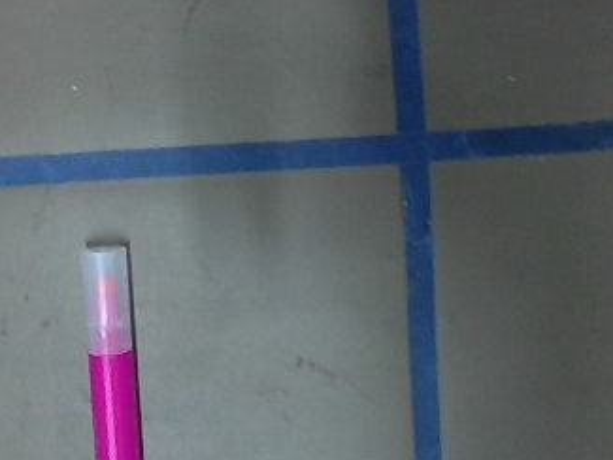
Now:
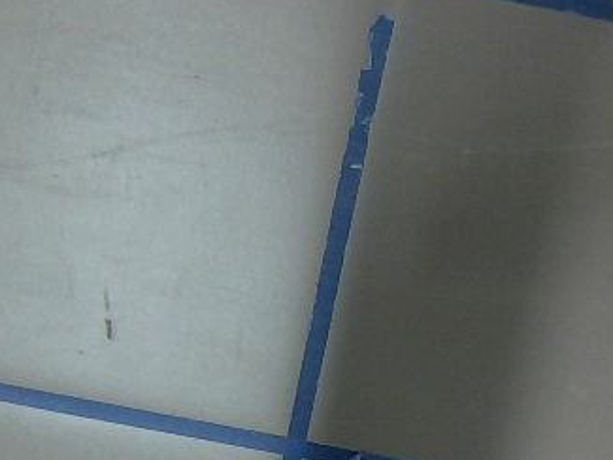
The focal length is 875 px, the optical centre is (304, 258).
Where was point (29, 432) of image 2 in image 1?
out of view
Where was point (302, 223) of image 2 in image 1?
out of view
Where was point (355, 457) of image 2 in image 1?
out of view
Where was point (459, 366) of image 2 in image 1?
out of view
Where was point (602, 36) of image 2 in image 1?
out of view
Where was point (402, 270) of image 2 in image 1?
out of view
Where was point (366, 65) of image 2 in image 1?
out of view
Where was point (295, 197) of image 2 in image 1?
out of view
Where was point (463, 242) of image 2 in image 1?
out of view
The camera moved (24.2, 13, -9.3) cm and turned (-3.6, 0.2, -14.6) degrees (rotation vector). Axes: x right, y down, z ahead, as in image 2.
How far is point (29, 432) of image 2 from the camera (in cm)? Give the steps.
Match in image 1: out of view, so can't triangulate
Depth by eye ≈ 45.3 cm
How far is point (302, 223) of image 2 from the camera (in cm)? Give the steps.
Match in image 1: out of view, so can't triangulate
Depth by eye ≈ 42.1 cm
